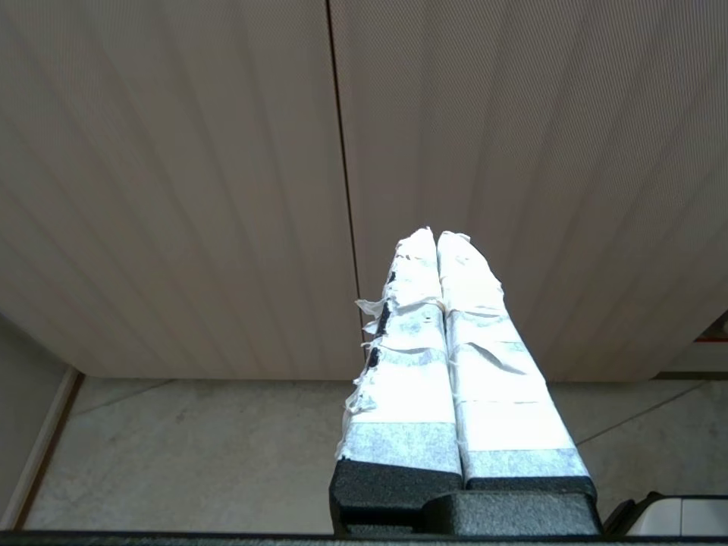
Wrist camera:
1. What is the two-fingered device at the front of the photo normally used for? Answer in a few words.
Gripping and picking up objects
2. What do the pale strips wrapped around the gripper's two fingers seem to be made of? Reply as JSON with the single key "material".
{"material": "tape"}
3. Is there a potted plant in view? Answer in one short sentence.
No, there is no potted plant in view.
4. From the viewpoint of this shot, is the point at (201, 45) under 200 mm away? Reply YES or NO.
NO
